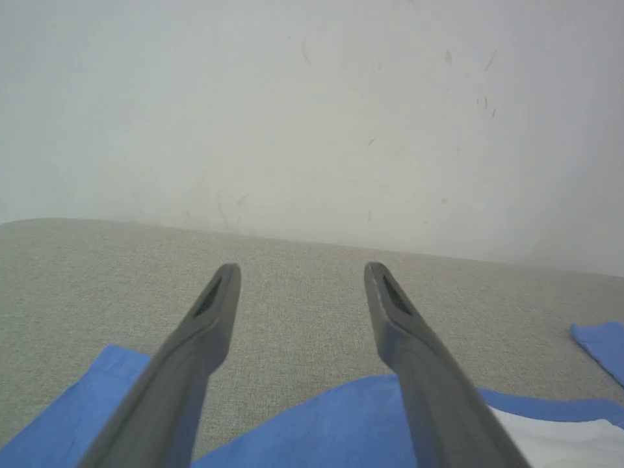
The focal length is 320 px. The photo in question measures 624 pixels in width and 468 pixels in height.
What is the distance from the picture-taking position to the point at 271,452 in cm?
18.4

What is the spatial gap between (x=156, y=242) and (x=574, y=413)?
0.442m

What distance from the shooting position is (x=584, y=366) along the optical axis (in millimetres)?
290

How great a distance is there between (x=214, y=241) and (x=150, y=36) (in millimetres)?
300

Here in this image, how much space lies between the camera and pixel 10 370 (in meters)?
0.217

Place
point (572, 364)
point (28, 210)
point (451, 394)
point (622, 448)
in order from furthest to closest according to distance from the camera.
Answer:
point (28, 210), point (572, 364), point (622, 448), point (451, 394)

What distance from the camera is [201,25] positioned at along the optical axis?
0.424m

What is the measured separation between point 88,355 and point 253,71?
15.79 inches

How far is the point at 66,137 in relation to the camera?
498 mm

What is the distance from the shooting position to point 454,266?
0.441 m

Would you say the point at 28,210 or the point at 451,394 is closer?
the point at 451,394

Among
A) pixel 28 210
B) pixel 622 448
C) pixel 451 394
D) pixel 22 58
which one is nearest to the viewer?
pixel 451 394

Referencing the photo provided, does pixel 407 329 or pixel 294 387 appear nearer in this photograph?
pixel 407 329

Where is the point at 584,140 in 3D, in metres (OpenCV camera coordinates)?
(0.457, -0.156, 0.515)

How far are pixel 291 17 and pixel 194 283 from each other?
369mm

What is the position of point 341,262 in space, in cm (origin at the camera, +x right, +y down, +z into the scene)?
(3.6, 3.7, 40.4)

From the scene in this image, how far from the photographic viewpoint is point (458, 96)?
478 mm

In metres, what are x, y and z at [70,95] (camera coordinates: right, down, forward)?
(-0.364, -0.208, 0.465)

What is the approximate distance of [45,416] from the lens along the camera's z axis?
190mm

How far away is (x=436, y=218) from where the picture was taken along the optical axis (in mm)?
588

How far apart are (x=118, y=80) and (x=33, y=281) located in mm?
312

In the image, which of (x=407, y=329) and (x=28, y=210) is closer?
(x=407, y=329)

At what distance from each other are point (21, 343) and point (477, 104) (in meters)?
0.608
